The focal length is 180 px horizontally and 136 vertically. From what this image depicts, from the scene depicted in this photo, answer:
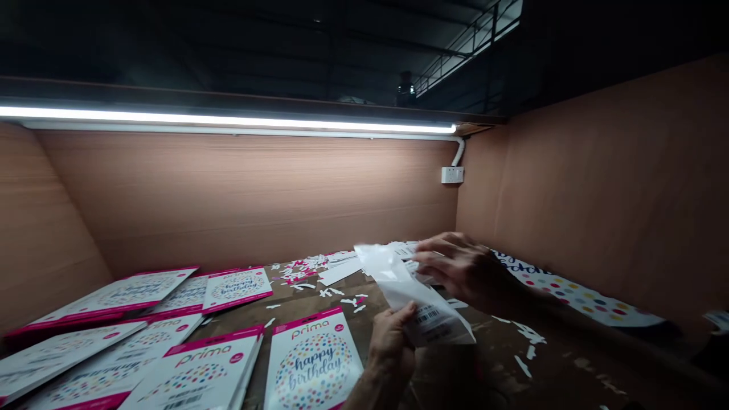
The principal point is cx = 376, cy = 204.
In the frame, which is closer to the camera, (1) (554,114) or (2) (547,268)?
(1) (554,114)

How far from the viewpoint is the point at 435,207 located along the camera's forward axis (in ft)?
2.721

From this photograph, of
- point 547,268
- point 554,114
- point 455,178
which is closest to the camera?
point 554,114

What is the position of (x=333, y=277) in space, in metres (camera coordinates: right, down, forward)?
(-0.129, 0.295, 0.543)

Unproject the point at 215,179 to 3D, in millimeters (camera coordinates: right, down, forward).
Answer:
(-483, -99, 538)

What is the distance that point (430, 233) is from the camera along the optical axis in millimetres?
874

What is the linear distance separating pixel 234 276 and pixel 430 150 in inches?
34.98

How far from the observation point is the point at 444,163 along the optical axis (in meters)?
0.749

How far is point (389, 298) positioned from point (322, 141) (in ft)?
1.936

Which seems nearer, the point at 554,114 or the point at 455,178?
the point at 554,114

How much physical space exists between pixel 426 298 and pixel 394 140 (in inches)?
24.70

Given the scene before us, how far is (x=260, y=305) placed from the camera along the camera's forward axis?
0.438 metres

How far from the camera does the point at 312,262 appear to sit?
64.7 cm

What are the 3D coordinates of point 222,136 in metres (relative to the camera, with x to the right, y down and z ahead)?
(-0.425, -0.248, 0.495)

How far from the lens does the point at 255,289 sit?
49.1 centimetres

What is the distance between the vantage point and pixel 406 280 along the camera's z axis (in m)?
0.319

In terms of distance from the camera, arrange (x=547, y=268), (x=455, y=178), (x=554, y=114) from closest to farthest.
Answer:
(x=554, y=114) < (x=547, y=268) < (x=455, y=178)

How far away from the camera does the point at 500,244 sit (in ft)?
2.108

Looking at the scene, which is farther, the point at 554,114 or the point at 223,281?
the point at 223,281

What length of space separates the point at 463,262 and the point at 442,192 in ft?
2.246

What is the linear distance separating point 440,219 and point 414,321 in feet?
2.159

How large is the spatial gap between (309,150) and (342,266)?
521mm

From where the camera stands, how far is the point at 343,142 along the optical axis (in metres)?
0.603
